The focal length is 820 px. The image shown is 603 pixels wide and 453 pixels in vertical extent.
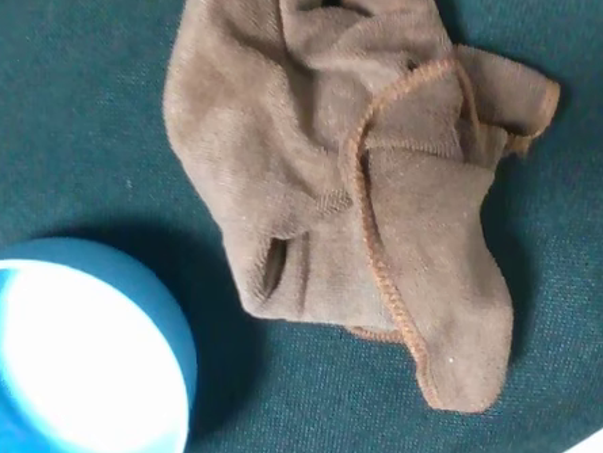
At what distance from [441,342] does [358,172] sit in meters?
0.076

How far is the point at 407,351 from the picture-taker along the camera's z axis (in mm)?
358

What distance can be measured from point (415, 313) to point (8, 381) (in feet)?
0.616

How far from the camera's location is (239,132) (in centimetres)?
27.8

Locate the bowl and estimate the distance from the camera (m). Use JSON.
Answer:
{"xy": [35, 402], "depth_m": 0.363}

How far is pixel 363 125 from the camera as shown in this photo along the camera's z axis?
272 mm

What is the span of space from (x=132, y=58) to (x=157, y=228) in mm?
70

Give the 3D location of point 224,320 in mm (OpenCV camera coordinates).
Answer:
(-33, 41, 355)

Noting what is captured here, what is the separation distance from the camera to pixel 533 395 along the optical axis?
0.363m

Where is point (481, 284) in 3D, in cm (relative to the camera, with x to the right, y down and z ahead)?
(6.5, 2.1, 29.9)

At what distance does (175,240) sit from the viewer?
346mm

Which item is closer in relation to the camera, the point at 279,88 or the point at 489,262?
the point at 279,88

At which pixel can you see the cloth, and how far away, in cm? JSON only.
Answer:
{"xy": [355, 143], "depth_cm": 26.8}

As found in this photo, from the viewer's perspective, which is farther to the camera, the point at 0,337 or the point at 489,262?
the point at 0,337

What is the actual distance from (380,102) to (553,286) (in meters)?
0.127

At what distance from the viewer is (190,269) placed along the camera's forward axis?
349mm

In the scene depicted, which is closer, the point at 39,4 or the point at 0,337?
the point at 39,4

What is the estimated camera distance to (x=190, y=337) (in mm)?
338

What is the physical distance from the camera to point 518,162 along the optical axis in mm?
335
